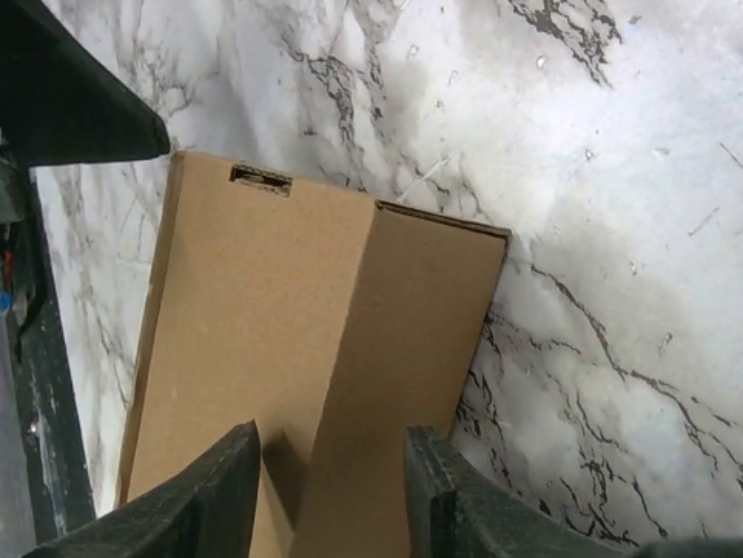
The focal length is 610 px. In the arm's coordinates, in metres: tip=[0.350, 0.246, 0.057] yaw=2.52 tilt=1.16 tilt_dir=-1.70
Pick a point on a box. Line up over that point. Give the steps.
Box: pixel (316, 310)
Spot straight below the gripper: (331, 434)
Error right in the picture ~ 0.008 m (as if seen from straight overhead; perspective puts the point's pixel left of the landing spot)
Error up in the picture ~ 0.029 m
Picture right, in the arm's axes = (cos(yaw), sin(yaw)) = (cos(2.52), sin(2.52)) = (-0.813, 0.582)
Picture up, in the arm's axes = (-sin(yaw), cos(yaw)) = (-0.582, -0.813)
Move = error right * picture right + error up * picture up = 0.008 * (-0.813, 0.582) + 0.029 * (-0.582, -0.813) = (-0.023, -0.019) m
Goal = tip + move = (0.350, 0.246) + (-0.023, -0.019) = (0.327, 0.227) m
Distance to move = sqrt((-0.023)**2 + (-0.019)**2) = 0.030 m
Lined up to begin with (within 0.02 m)? 0.030 >= 0.02, so no
